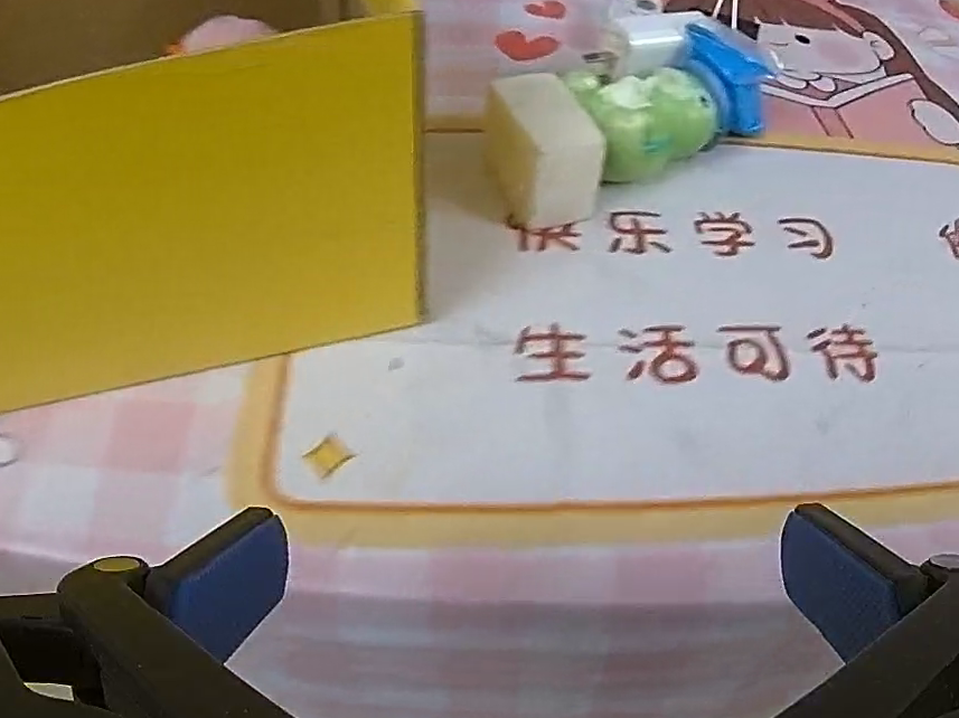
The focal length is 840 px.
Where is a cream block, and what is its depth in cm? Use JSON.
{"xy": [544, 148], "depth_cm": 30.2}
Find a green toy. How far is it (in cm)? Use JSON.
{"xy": [654, 125], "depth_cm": 33.4}
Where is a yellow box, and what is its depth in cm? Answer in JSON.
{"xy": [66, 237], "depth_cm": 21.4}
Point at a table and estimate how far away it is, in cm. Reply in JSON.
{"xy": [760, 438], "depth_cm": 26.9}
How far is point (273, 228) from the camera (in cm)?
24.0
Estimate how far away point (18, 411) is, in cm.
24.7
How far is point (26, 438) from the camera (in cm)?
24.0
